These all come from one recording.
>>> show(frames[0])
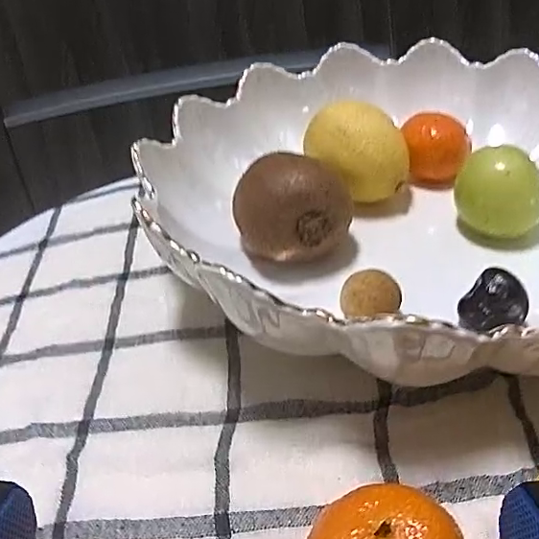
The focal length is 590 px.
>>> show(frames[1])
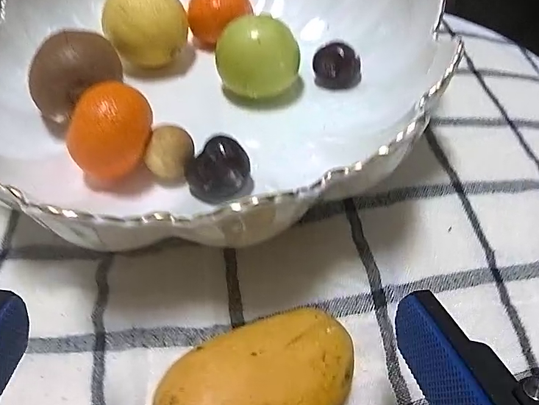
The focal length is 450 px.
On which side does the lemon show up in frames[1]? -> Left.
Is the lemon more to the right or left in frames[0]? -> Right.
